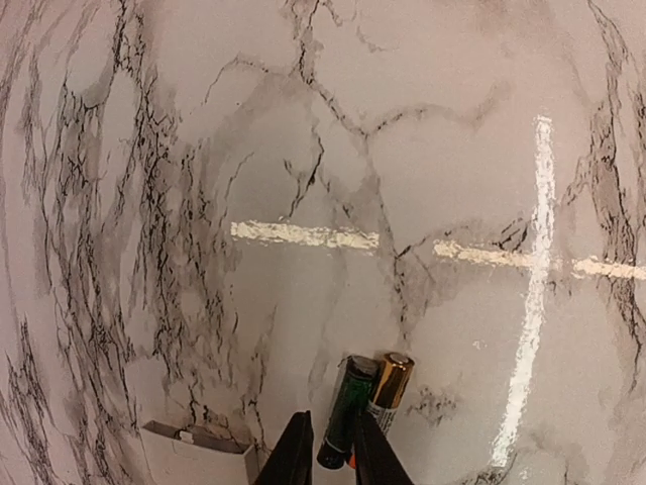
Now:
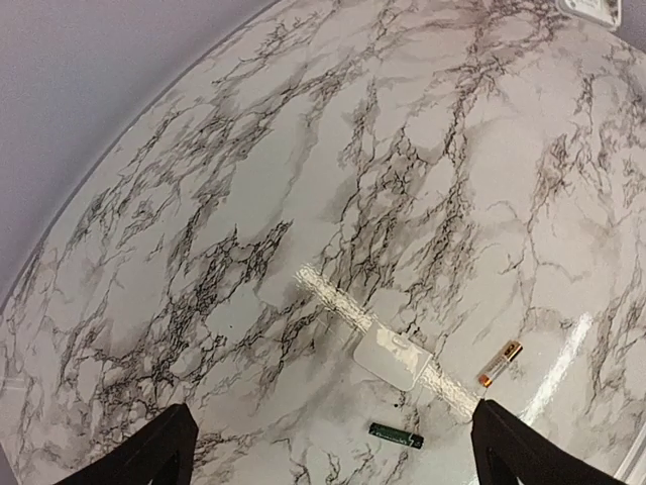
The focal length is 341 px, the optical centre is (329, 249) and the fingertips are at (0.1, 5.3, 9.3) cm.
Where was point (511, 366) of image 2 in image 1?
[418, 403]
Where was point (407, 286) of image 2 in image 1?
[151, 343]
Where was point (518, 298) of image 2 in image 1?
[356, 248]
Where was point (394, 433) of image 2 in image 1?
out of view
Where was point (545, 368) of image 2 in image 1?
[505, 364]
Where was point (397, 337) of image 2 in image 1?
[178, 446]
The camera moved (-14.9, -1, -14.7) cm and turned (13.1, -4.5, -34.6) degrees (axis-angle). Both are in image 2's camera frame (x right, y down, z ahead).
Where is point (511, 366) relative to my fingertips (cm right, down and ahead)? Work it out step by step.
Same point in image 1: (418, 403)
Lens distortion: too large to triangulate
Depth by eye ≈ 23.4 cm
Right of the camera ≈ 14.5 cm
Down from the camera ≈ 9.2 cm
Offset = (right, down, depth) − fingertips = (14.5, 9.2, 23.4) − (0.1, 5.3, 9.3) = (14.4, 3.9, 14.1) cm
Between the fingers? no
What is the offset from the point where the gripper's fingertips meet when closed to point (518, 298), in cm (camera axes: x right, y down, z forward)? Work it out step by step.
Same point in image 1: (356, 248)
Lens distortion: too large to triangulate
Depth by eye ≈ 25.2 cm
Right of the camera ≈ 15.7 cm
Down from the camera ≈ 4.0 cm
Offset = (right, down, depth) − fingertips = (15.7, 4.0, 25.2) − (0.1, 5.3, 9.3) = (15.6, -1.3, 15.9) cm
Between the fingers? no
